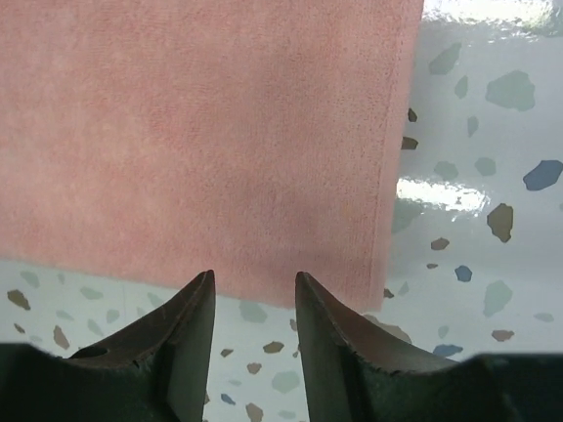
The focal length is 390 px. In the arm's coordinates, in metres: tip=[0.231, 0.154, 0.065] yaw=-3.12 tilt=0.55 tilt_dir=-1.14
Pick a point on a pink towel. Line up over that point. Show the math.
Pink towel: at (155, 139)
Where the gripper would land: (278, 235)
Offset right in the picture ~ -0.063 m
Offset up in the picture ~ 0.046 m
Picture right, in the arm's axes = (cos(yaw), sin(yaw)) = (cos(-3.12), sin(-3.12)) = (-1.000, -0.022)
Picture up, in the arm's axes = (-sin(yaw), cos(yaw)) = (0.022, -1.000)
Move = offset right * picture right + offset up * picture up = -0.063 * (-1.000, -0.022) + 0.046 * (0.022, -1.000) = (0.064, -0.045) m
Goal = tip + move = (0.231, 0.154) + (0.064, -0.045) = (0.295, 0.109) m
Distance to move = sqrt(0.064**2 + (-0.045)**2) = 0.078 m
Lined up before the move (within 0.02 m)? 0.078 >= 0.02, so no
